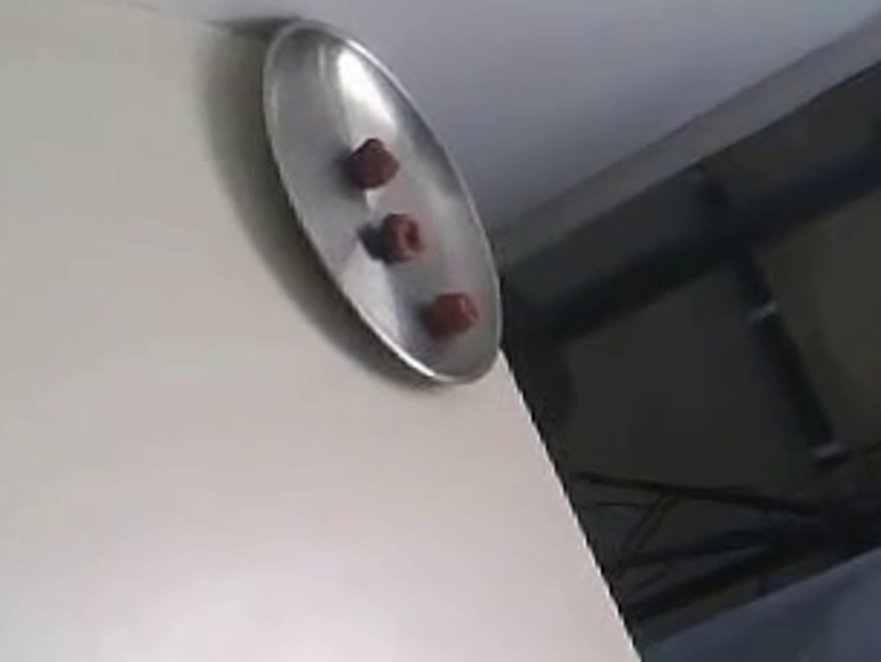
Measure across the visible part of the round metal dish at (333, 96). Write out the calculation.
Actual span ~ 20.3 cm
Opposite edges: (279, 33), (481, 370)
Apparent span = sqrt((481 - 279)**2 + (370 - 33)**2) = 393 px
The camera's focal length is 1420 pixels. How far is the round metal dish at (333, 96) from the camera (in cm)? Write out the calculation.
Distance from the camera = focal length * actual span / apparent span = 1420 * 20.3 / 393 = 73.3 cm
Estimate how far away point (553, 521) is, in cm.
80.5
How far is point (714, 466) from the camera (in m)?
3.494
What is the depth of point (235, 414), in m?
0.584
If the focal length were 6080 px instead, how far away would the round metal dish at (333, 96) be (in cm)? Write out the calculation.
Distance from the camera = focal length * actual span / apparent span = 6080 * 20.3 / 393 = 314.1 cm
